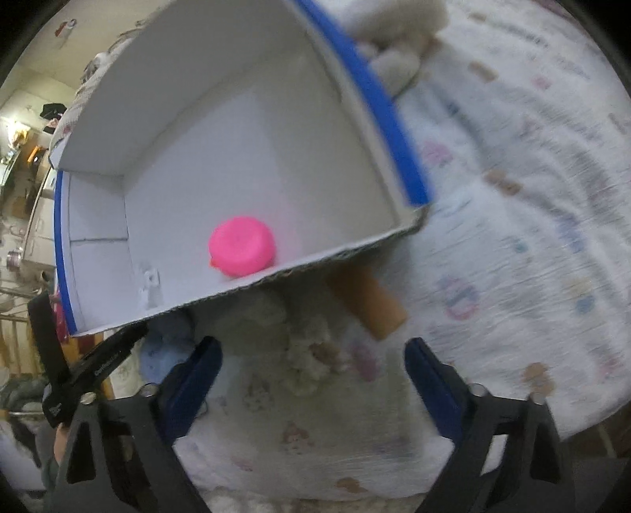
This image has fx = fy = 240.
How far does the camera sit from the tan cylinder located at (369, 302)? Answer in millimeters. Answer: Its depth is about 148 millimeters.
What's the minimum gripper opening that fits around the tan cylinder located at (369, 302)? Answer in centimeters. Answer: Something like 2.7 centimeters.
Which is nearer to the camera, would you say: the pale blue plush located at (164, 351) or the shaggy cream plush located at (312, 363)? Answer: The shaggy cream plush is nearer the lens.
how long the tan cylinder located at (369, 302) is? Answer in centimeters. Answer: I make the tan cylinder located at (369, 302) about 5.5 centimeters.
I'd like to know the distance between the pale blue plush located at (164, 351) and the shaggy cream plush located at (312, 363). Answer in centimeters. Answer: Roughly 14.7 centimeters.
